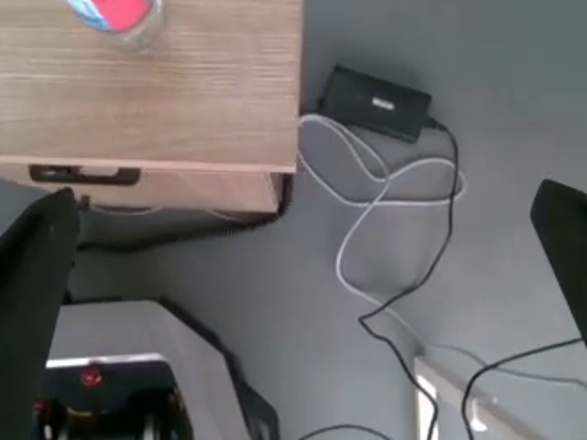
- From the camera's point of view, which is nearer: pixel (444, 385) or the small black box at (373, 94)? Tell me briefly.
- That would be pixel (444, 385).
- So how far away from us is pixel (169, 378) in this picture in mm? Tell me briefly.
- It's about 930 mm away.
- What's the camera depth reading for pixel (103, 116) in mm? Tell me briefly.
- Depth: 447 mm.
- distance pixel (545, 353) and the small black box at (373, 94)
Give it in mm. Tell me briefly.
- Straight line: 631 mm.
